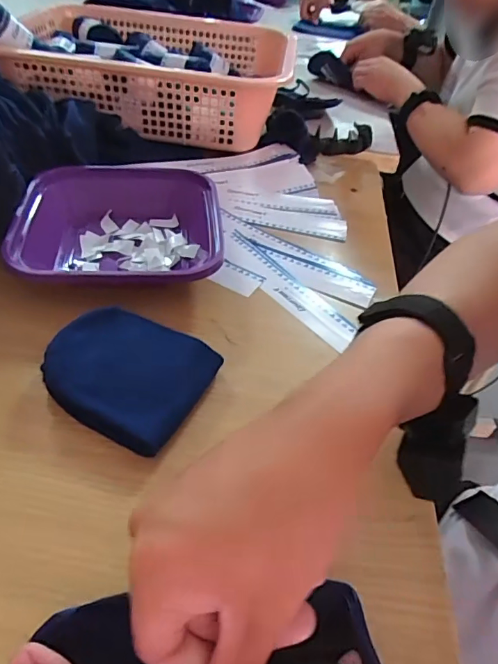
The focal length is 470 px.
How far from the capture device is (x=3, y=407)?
12.41 inches

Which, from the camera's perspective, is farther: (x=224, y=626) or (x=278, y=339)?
(x=278, y=339)

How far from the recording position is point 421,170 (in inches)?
38.77

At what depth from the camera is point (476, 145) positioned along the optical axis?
653 mm

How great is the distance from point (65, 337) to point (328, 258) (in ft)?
0.918

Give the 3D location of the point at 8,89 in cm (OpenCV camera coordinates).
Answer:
(-26.4, -26.6, 49.4)

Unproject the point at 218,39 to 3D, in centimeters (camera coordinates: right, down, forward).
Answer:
(-4.9, -46.1, 72.1)

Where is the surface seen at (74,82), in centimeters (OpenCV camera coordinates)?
(-21.3, -30.6, 55.4)

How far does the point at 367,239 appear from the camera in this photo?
0.525 meters

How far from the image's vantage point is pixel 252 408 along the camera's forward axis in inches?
13.41

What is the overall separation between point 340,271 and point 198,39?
0.507 m

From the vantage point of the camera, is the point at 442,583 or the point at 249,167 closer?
the point at 442,583

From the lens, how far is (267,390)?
1.160ft

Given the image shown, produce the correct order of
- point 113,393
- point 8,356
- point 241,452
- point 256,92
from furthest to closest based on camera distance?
point 256,92
point 8,356
point 113,393
point 241,452

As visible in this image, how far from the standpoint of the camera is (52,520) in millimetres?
267

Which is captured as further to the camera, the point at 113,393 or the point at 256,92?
the point at 256,92

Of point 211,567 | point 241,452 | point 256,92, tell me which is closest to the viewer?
point 211,567

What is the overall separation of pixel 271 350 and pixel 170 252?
14.9 cm

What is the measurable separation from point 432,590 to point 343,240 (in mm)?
347

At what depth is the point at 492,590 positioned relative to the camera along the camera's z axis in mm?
359

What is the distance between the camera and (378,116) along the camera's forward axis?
2.479 feet

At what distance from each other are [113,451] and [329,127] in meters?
0.618

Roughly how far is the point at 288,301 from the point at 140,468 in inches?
8.27
